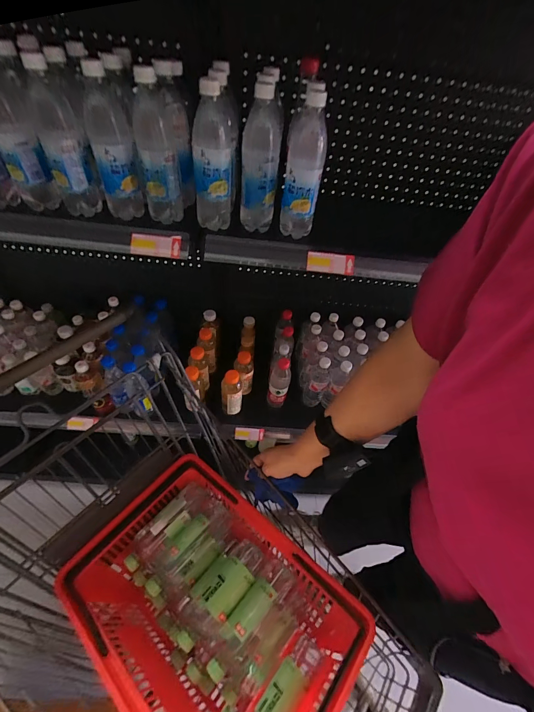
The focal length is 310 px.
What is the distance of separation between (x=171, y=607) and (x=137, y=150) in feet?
2.863

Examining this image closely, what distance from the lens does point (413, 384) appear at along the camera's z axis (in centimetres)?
39.5

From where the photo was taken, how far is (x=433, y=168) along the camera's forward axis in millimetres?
678

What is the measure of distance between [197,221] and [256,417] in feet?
2.362

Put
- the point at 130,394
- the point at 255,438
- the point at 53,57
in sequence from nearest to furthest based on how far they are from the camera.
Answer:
the point at 53,57, the point at 130,394, the point at 255,438

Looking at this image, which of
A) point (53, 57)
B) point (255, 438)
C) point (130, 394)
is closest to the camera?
point (53, 57)

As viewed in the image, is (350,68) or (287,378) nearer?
(350,68)

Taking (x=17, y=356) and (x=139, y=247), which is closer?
(x=139, y=247)

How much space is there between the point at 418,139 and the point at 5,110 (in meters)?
0.757

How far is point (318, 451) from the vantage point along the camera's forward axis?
1.623ft

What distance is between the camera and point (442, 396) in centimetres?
24.7

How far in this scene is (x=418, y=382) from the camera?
15.48 inches

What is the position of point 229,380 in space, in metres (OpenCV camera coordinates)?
(-0.109, 0.071, 0.899)

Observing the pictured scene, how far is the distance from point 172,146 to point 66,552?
75.8 centimetres

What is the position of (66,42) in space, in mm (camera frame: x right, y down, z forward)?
(-378, -591, 586)

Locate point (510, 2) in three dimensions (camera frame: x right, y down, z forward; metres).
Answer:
(0.412, -0.597, 0.525)

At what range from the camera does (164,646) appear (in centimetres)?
62.3

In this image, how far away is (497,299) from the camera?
0.675 ft

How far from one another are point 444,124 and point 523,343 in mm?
648

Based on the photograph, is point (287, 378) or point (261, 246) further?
point (287, 378)

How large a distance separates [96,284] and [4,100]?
484mm

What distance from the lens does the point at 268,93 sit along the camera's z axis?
47.7 centimetres

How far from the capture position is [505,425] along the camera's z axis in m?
0.197
